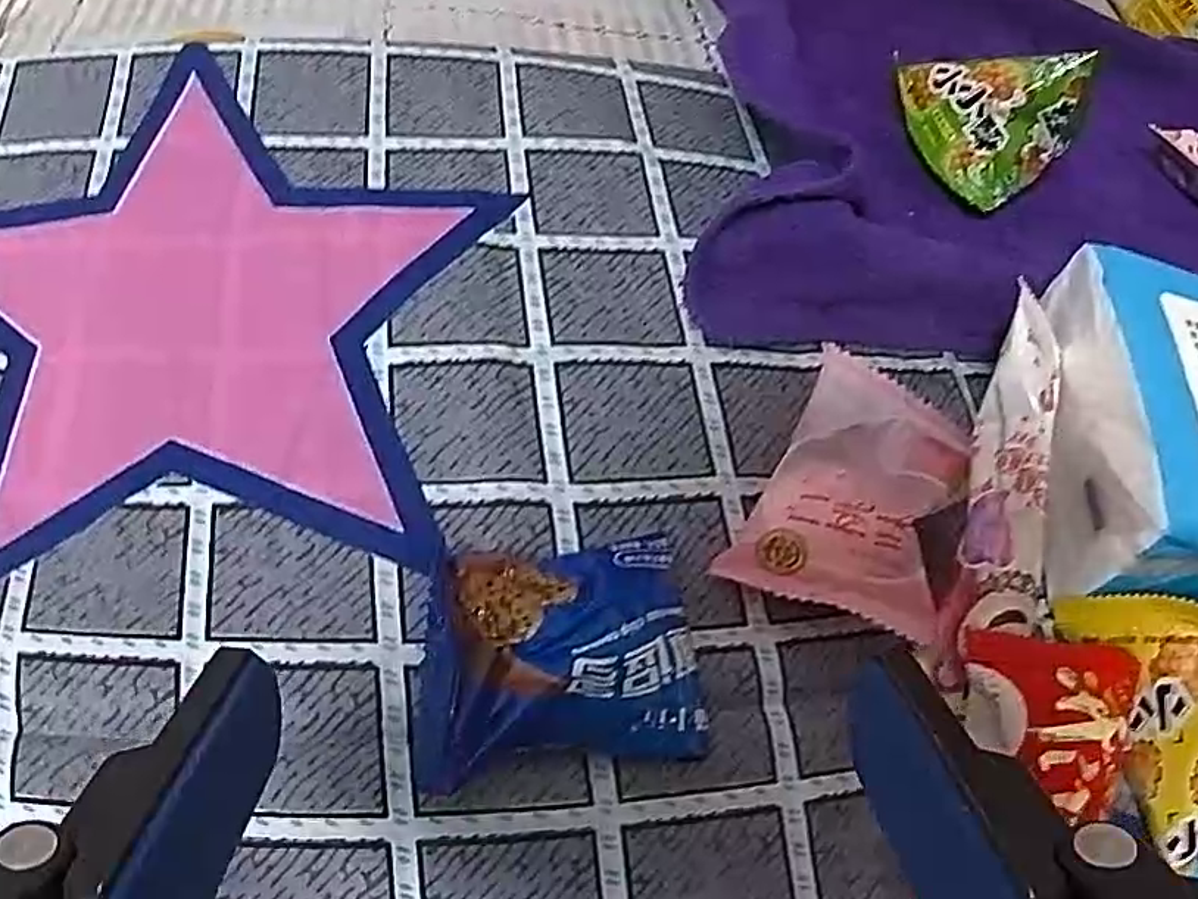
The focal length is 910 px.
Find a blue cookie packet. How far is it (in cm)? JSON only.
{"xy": [576, 648], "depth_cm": 18.0}
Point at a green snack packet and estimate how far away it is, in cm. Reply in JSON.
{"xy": [985, 122], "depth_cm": 28.1}
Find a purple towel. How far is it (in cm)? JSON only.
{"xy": [854, 249], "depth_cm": 23.0}
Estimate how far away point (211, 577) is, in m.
0.188
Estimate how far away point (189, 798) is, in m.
0.081
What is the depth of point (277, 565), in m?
0.193
